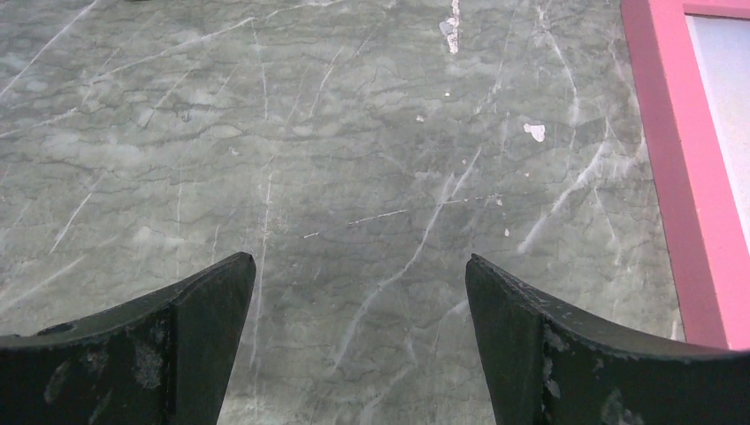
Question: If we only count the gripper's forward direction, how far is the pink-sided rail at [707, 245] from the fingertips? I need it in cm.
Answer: 1.7

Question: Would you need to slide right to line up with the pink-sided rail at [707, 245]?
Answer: Yes

